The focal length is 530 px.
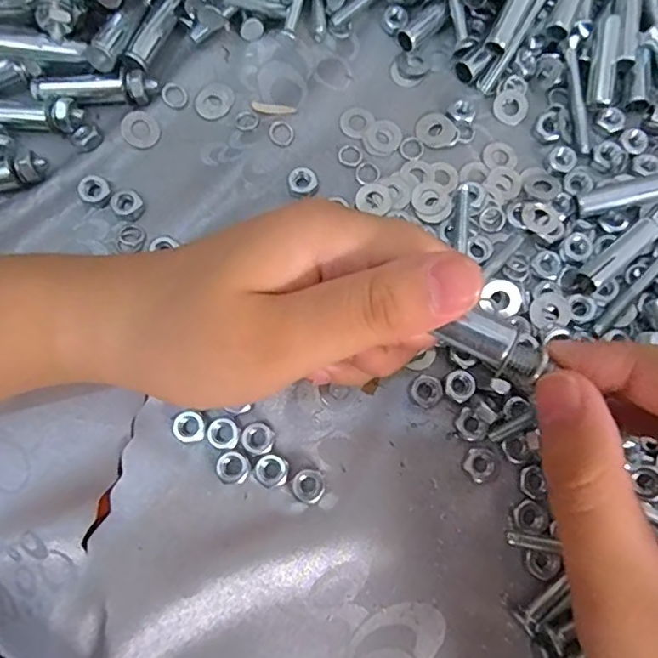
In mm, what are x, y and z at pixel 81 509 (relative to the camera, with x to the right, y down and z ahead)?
(-96, 70, 204)

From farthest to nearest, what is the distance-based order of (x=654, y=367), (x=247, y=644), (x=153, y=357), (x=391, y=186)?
(x=391, y=186) > (x=247, y=644) > (x=153, y=357) > (x=654, y=367)

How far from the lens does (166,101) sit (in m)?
0.25

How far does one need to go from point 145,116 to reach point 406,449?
0.627ft

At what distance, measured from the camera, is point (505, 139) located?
0.25 metres

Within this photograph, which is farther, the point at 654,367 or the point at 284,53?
the point at 284,53

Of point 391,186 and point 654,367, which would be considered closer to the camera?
point 654,367

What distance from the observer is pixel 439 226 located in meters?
0.24

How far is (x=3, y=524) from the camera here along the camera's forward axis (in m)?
0.21

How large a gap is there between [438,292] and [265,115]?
16.2cm

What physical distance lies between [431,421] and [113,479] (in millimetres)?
130

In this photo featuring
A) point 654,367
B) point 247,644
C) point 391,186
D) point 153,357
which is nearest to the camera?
point 654,367

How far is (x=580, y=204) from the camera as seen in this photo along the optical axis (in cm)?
23.5

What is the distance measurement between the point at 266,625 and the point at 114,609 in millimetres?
58

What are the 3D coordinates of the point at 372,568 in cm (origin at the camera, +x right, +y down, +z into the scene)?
(1.7, 9.4, 20.7)

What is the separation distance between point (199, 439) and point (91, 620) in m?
0.08

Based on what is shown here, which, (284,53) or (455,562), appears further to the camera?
(284,53)

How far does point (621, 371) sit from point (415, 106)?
0.573 feet

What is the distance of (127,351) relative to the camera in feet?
0.48

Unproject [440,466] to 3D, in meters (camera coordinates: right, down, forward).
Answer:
(0.046, 0.057, 0.217)

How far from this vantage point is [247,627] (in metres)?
0.20

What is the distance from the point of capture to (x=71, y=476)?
0.21 m

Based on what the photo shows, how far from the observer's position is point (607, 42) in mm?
241
